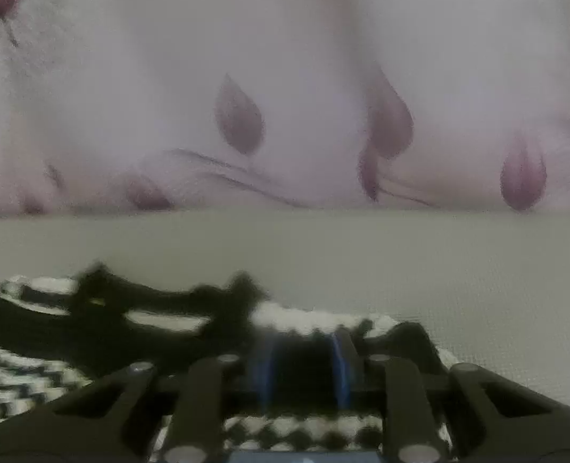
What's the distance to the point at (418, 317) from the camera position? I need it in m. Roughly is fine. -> About 0.26 m from the camera.
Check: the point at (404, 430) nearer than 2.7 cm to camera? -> No.
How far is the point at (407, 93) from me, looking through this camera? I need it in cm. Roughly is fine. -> About 33 cm.
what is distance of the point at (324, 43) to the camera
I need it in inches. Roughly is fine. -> That's 14 in.
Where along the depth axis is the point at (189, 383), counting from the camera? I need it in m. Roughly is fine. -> Depth: 0.08 m.
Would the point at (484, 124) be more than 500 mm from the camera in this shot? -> No.
